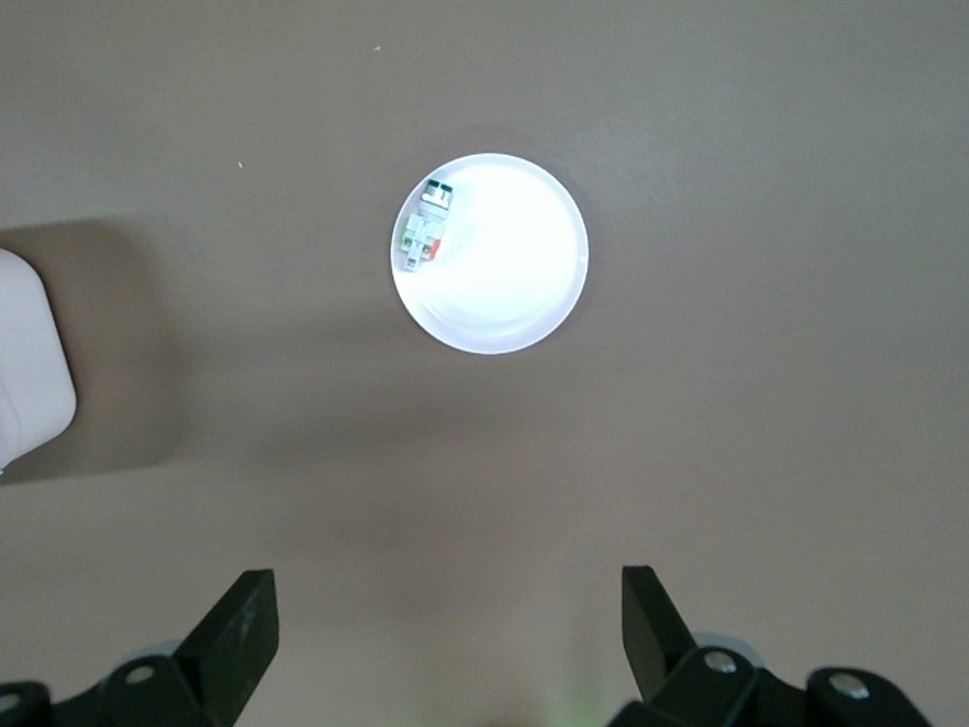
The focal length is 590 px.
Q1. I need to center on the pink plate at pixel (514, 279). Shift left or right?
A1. right

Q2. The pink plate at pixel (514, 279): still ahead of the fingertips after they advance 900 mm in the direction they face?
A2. no

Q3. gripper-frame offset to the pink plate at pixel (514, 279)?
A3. right by 40 mm, up by 96 mm, forward by 414 mm

